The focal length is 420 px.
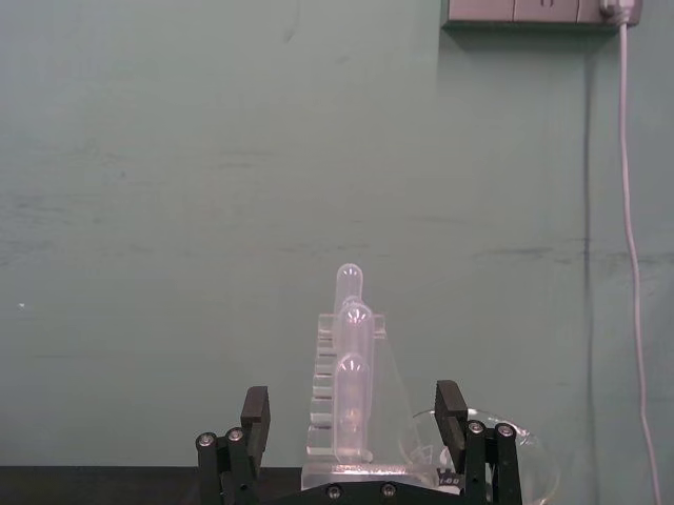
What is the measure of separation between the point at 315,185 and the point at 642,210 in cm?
49.8

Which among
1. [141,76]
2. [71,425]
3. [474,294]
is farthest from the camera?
[71,425]

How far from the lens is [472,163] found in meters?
0.602

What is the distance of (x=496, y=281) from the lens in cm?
63.8

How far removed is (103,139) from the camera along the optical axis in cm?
57.4

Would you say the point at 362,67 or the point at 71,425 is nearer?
the point at 362,67

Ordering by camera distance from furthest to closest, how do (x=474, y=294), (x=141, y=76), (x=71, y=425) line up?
(x=71, y=425)
(x=474, y=294)
(x=141, y=76)

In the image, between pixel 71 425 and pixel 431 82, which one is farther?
pixel 71 425

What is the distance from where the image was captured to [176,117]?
570mm

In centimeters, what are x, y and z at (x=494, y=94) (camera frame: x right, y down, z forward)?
(22.6, -22.6, 58.4)

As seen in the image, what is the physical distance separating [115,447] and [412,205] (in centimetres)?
64.4

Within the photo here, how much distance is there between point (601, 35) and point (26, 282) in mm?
914

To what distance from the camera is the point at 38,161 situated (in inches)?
22.92

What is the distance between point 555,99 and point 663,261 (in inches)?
12.30

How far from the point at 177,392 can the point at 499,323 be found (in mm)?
535

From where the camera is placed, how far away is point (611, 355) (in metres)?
0.688

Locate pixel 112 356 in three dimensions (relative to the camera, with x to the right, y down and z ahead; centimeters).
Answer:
(-35.7, 16.5, 66.0)

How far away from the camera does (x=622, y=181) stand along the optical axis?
61.5 centimetres

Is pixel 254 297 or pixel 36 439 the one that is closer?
pixel 254 297

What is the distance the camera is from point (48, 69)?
55.4 centimetres

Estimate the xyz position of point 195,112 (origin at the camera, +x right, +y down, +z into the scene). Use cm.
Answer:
(-19.3, -19.6, 57.0)

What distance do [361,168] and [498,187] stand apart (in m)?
0.206

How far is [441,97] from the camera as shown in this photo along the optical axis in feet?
1.910
